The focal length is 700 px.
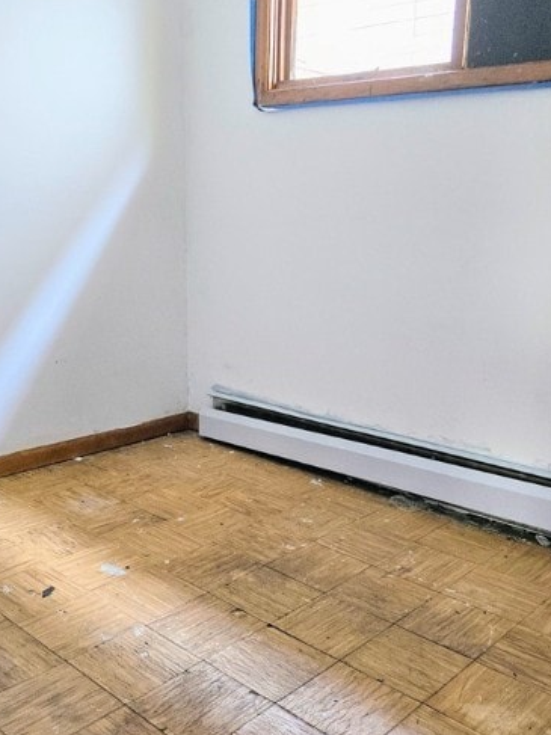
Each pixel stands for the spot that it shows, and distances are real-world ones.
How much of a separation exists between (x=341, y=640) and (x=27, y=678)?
726 mm

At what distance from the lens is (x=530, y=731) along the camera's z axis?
1385 millimetres

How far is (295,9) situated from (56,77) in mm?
940

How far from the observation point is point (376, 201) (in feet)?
8.30

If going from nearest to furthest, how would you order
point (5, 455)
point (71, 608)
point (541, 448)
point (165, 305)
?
point (71, 608) → point (541, 448) → point (5, 455) → point (165, 305)

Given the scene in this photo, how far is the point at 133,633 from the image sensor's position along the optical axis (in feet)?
5.47

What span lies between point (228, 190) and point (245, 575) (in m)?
1.68

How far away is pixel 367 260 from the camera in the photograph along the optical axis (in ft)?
8.48

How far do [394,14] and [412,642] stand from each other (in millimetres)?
2026

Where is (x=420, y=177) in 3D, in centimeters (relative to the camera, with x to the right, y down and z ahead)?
(48, -63, 241)

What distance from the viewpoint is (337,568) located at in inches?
79.3

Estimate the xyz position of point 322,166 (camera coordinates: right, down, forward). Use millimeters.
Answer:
(171, -743, 2659)

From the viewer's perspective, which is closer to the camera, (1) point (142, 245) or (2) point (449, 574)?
(2) point (449, 574)

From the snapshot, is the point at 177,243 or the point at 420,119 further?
the point at 177,243

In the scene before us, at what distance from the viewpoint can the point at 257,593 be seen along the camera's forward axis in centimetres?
187

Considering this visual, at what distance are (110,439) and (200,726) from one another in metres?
1.76

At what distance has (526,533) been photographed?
225 centimetres

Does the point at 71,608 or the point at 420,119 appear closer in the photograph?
the point at 71,608

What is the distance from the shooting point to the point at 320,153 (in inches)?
105

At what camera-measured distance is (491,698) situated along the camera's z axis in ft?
4.85

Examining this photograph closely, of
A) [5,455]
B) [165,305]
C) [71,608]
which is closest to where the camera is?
[71,608]

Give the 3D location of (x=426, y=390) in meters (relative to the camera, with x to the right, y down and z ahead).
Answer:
(0.53, 0.08, 2.49)

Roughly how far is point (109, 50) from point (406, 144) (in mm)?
1250
